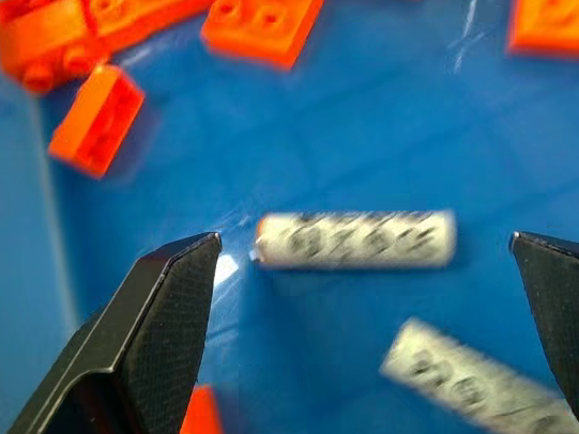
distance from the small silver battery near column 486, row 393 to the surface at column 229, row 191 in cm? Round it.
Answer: 9
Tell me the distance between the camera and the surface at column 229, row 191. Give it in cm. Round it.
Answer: 13
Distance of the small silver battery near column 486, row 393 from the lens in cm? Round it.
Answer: 9
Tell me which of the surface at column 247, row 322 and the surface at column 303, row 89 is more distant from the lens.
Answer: surface at column 303, row 89
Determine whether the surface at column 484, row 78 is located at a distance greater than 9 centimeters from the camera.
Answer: Yes
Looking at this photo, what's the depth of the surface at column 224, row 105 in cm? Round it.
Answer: 14
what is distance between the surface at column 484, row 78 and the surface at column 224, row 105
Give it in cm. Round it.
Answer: 8
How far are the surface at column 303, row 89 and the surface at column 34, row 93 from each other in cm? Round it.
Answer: 9
